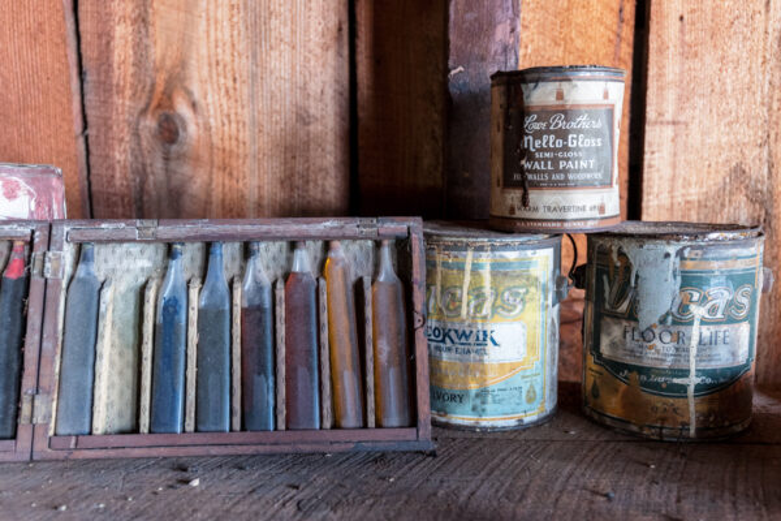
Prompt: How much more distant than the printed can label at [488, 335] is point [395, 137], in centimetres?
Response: 14.9 cm

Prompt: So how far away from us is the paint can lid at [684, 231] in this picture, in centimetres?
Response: 87.9 cm

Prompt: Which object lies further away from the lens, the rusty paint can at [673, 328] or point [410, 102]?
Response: Point [410, 102]

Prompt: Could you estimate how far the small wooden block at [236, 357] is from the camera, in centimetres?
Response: 81.6 cm

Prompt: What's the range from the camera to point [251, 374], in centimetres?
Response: 81.7 cm

